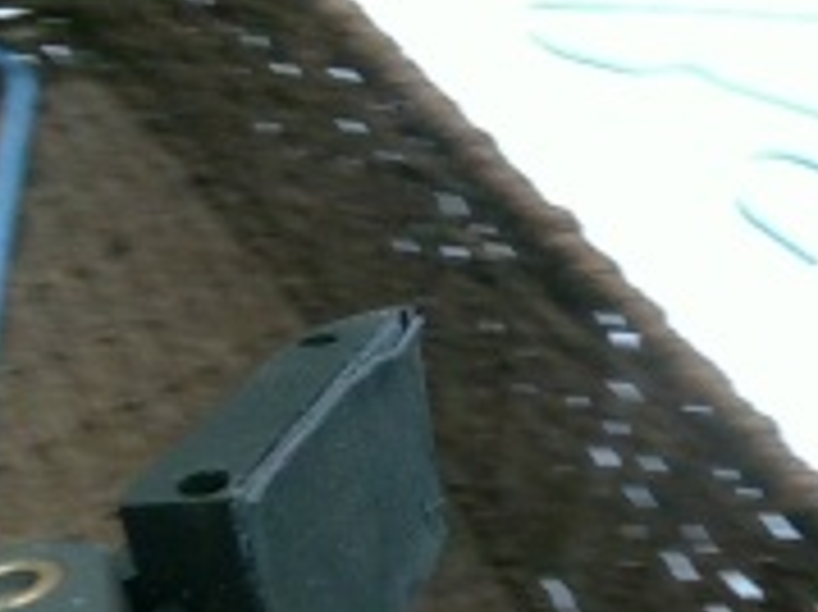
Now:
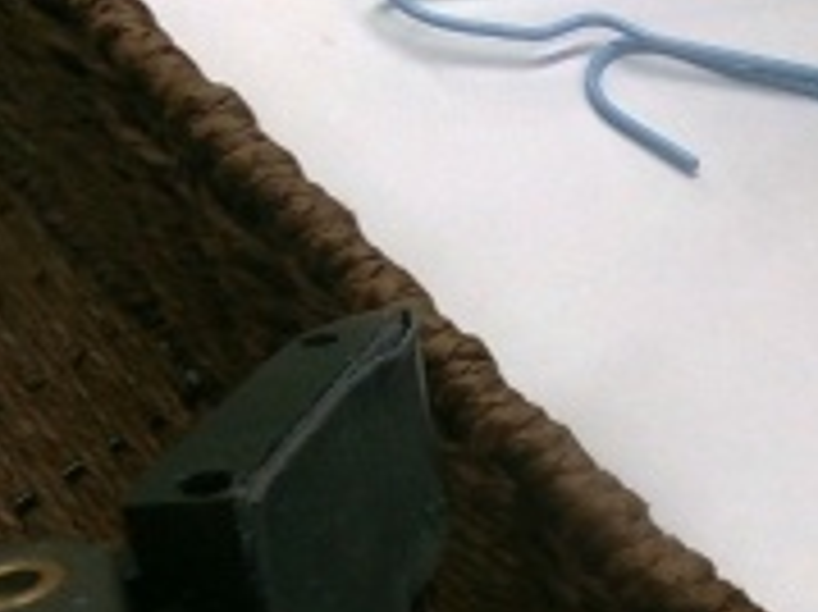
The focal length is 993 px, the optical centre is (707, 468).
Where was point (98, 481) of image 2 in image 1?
hidden
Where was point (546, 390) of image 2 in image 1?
hidden
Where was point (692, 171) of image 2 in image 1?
out of view
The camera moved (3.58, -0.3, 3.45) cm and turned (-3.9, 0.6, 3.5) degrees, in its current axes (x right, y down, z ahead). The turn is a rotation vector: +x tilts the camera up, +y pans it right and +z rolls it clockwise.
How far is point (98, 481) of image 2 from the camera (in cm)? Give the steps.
In image 1: hidden, so can't triangulate
Estimated depth ≈ 21.5 cm
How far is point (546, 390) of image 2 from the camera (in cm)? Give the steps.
In image 1: hidden, so can't triangulate
Estimated depth ≈ 25.7 cm
